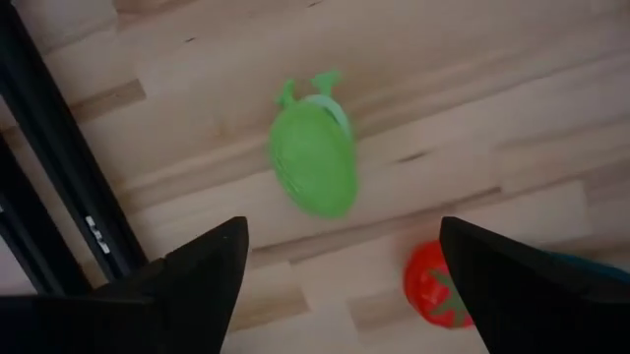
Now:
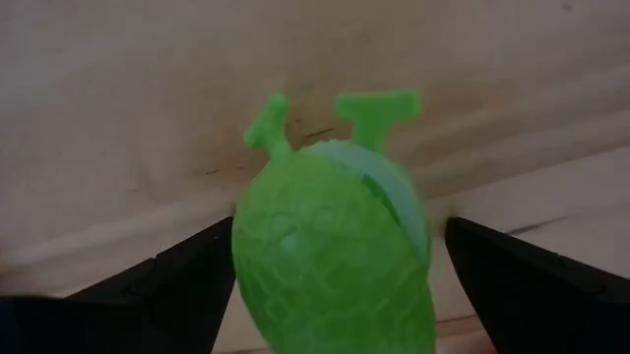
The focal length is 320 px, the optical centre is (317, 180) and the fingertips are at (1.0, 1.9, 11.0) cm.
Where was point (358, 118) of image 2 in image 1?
[320, 84]
